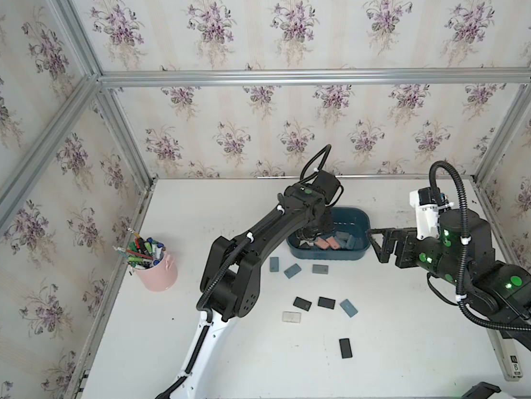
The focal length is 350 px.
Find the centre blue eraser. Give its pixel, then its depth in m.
(351, 311), 0.911 m
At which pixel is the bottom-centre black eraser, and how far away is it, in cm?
(345, 348), 85.1 cm
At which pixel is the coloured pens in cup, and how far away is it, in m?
(142, 253), 0.906 m
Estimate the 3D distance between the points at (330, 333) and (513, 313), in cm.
49.5
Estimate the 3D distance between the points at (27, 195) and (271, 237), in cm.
48.7
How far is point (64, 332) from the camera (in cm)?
83.5
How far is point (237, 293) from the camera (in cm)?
59.8
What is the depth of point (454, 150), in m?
1.191
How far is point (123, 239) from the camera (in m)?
1.101
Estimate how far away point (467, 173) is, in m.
1.261
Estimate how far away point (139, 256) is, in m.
0.903
